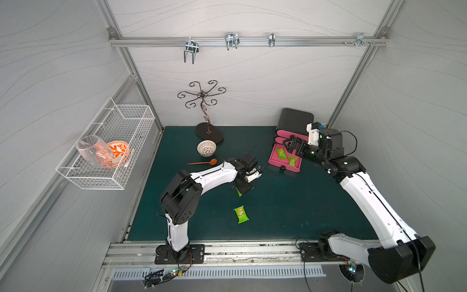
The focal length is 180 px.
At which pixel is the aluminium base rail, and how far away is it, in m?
(127, 255), 0.757 m
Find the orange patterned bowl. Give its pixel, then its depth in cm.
(120, 150), 68.6 cm
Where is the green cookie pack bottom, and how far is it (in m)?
(240, 212), 0.856 m
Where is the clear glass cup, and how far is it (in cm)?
(100, 155), 55.9 cm
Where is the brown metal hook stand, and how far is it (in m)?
(208, 131), 1.191 m
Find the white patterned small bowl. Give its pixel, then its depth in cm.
(206, 148), 110.4 cm
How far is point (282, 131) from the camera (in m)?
0.995
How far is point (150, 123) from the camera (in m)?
0.798
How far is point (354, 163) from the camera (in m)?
0.520
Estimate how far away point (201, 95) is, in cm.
94.8
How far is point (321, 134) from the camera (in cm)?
57.1
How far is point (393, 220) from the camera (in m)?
0.419
